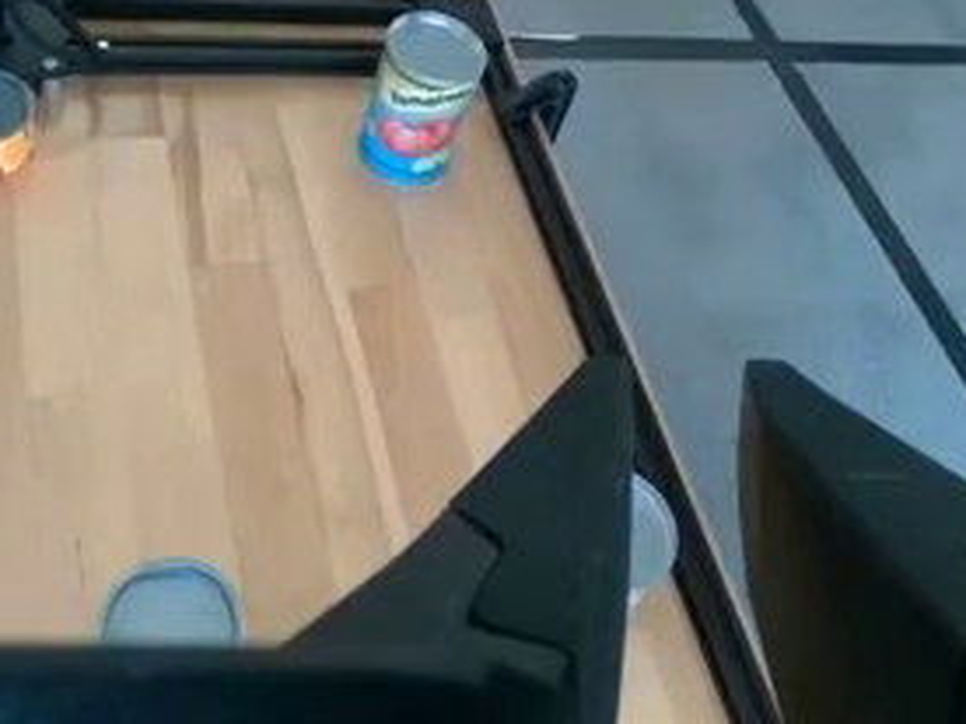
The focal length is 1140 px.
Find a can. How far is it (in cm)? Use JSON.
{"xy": [435, 54], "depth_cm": 74.7}
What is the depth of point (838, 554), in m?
0.078
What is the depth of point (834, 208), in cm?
228.6
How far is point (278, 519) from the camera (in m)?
0.612
